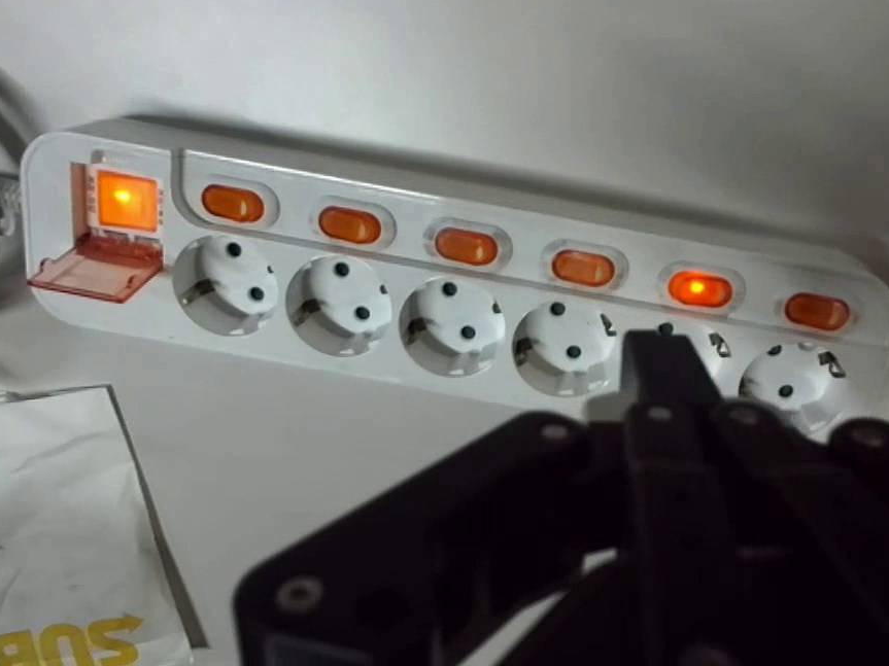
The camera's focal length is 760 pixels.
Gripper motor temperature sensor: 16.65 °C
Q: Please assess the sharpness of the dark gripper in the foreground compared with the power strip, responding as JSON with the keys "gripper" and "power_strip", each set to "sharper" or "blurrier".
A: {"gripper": "blurrier", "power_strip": "sharper"}
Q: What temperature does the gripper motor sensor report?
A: 16.65 °C
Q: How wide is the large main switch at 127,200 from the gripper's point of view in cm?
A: 2.3 cm or so.
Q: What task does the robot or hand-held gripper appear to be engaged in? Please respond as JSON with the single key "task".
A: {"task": "apparently operating a switch or working at a socket on a power strip"}
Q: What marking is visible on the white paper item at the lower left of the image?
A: It bears large yellow letters reading "SUB", with an arrow shape on the last letter.
